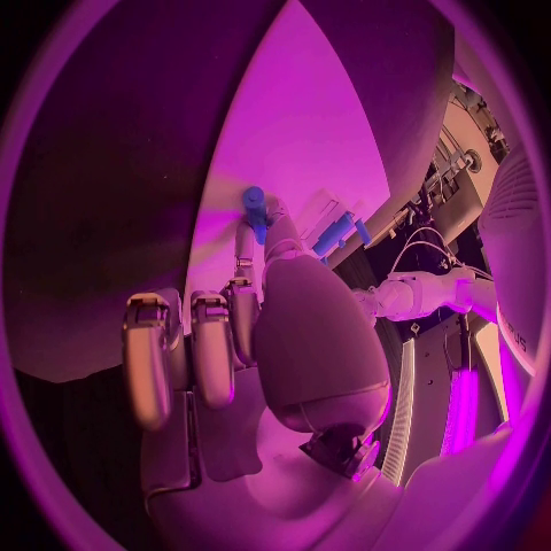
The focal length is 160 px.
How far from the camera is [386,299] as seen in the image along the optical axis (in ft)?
1.079

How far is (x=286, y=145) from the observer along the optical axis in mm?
82

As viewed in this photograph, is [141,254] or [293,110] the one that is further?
[141,254]

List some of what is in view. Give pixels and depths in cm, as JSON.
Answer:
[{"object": "small blue peg", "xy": [256, 211], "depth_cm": 10.2}]

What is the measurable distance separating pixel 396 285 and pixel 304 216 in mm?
345

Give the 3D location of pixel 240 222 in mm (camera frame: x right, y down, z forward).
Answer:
(-25, -34, 119)

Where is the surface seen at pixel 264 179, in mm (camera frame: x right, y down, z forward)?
(-5, -52, 97)

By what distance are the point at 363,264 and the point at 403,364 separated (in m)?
1.719

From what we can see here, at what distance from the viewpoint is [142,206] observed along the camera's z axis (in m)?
0.065

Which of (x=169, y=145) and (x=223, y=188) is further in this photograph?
(x=223, y=188)

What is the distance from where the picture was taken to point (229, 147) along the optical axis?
6.7 centimetres

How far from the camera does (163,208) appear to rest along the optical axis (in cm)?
7.5

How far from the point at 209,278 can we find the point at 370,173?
8.57 inches

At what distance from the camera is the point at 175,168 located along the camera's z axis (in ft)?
0.206

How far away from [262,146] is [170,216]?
0.066m

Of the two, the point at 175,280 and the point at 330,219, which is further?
the point at 330,219

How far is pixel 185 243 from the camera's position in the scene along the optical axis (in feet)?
0.353

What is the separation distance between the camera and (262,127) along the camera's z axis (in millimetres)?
67
